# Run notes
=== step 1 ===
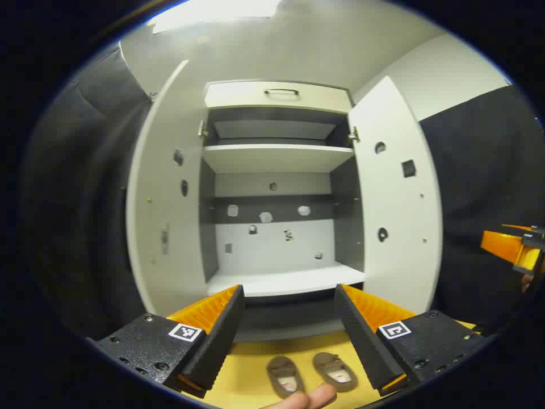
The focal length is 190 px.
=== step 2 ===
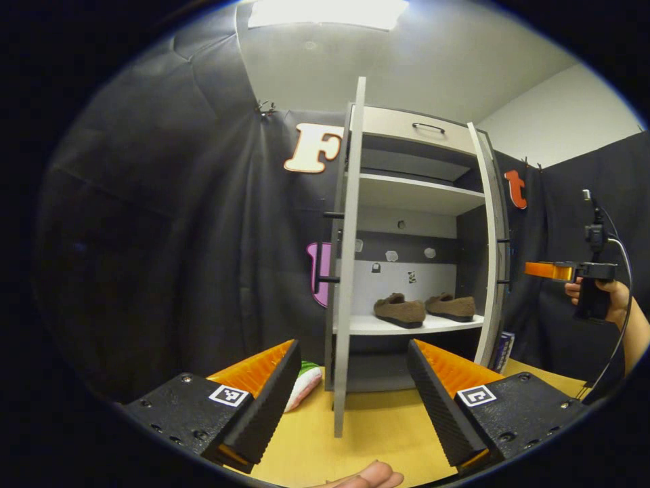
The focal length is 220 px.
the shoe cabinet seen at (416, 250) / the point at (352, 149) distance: 60.6 cm
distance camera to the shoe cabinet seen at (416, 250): 76.2 cm
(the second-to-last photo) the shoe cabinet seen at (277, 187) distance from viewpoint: 73.7 cm
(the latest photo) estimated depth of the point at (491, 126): 127.5 cm
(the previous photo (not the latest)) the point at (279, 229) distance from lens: 71.8 cm
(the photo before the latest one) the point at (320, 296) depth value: 66.3 cm
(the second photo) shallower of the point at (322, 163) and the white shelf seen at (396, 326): the white shelf seen at (396, 326)
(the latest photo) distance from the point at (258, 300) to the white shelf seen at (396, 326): 55.0 cm
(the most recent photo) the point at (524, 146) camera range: 98.6 cm
